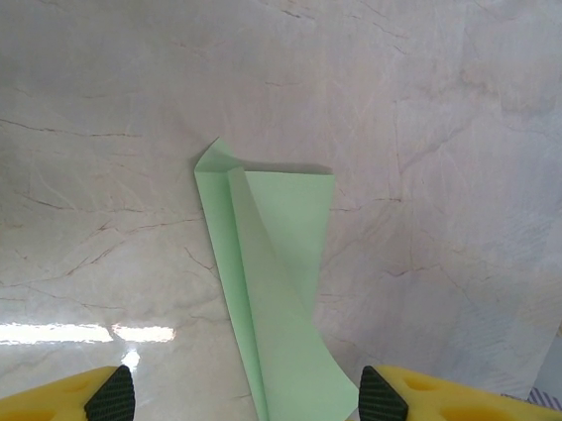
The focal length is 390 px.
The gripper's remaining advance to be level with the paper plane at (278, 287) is 7.7 cm.
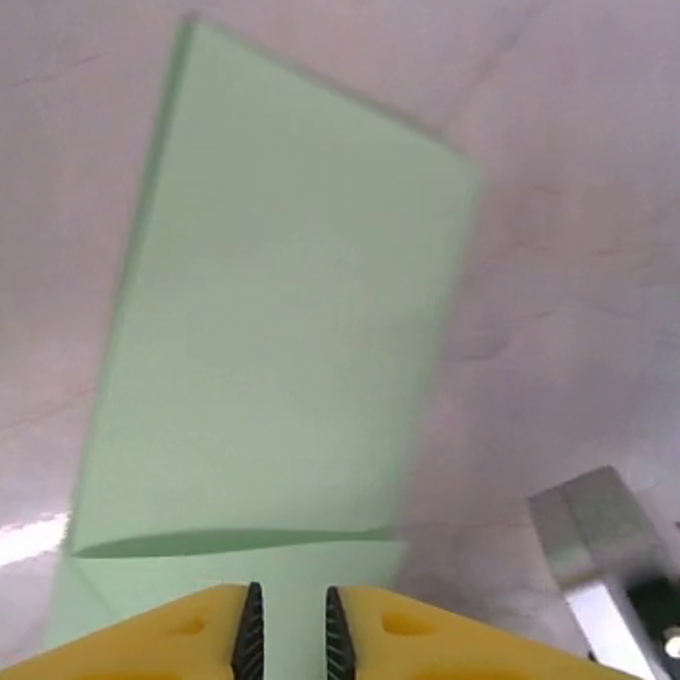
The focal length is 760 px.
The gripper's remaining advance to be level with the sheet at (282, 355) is 8.2 cm.
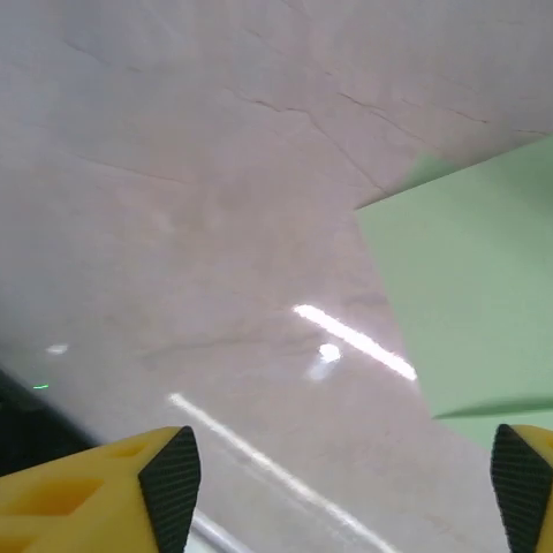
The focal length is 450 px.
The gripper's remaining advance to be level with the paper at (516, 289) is 9.3 cm.
